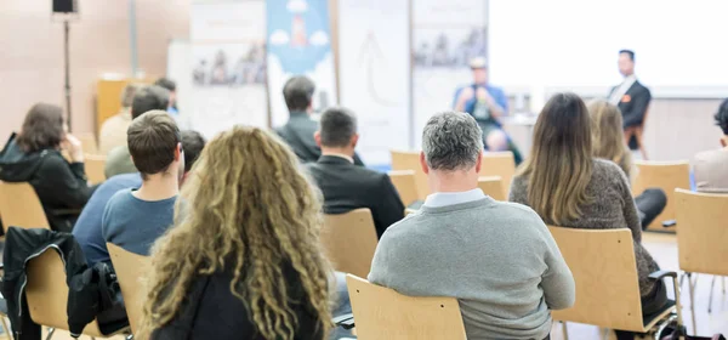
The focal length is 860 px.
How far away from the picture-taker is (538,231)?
2.29 metres

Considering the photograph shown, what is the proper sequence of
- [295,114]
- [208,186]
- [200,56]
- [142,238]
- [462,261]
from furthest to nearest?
[200,56]
[295,114]
[142,238]
[462,261]
[208,186]

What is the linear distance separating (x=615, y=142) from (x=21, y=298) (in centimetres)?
281

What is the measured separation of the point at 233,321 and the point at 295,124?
374 centimetres

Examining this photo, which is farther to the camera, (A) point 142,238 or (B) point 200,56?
(B) point 200,56

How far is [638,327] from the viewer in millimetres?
3260

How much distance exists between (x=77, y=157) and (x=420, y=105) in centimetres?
446

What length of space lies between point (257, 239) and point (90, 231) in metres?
1.69

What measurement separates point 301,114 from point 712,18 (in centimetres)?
547

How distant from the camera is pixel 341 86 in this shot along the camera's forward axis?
8852 millimetres

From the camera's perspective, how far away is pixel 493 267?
2266 millimetres

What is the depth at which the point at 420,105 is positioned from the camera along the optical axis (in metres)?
8.76

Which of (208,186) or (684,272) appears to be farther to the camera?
(684,272)

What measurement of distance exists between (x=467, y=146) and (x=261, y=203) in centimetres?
74

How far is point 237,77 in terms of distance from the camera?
859cm

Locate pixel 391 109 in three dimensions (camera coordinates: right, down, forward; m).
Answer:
(0.28, -0.62, 8.88)

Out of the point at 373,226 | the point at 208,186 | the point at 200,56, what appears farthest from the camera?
the point at 200,56

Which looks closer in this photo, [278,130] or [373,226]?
[373,226]

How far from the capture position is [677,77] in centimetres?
927

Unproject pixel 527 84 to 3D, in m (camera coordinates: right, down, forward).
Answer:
(1.91, -1.00, 10.05)

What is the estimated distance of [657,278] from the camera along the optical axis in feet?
10.8

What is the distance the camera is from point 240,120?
859 centimetres

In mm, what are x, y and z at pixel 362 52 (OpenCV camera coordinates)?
(-19, -1205, 8852)
